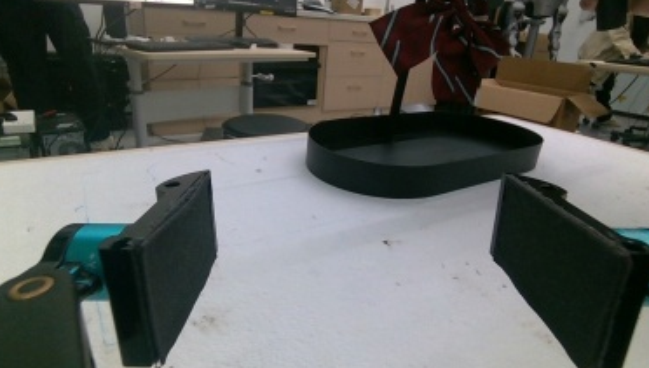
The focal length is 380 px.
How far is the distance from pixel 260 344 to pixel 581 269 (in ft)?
0.463

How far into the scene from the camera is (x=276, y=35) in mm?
2070

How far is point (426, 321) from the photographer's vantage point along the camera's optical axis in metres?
0.198

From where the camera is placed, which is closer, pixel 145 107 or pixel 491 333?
pixel 491 333

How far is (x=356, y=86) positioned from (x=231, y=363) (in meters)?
2.460

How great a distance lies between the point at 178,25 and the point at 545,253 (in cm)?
262.6

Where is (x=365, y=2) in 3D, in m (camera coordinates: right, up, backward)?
(0.293, 1.301, -2.684)

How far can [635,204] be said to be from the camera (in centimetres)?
36.3

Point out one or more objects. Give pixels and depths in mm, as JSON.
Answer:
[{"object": "tray", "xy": [423, 154], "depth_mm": 457}]

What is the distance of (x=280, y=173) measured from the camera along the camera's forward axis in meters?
0.367

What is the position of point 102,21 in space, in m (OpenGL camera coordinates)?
(-0.938, 0.685, -1.555)

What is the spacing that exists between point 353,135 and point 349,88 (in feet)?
6.888

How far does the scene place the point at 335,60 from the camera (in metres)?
2.337

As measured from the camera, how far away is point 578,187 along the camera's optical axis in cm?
39.4

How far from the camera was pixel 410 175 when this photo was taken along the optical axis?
0.324m

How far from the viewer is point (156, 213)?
0.244 feet

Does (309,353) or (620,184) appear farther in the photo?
(620,184)
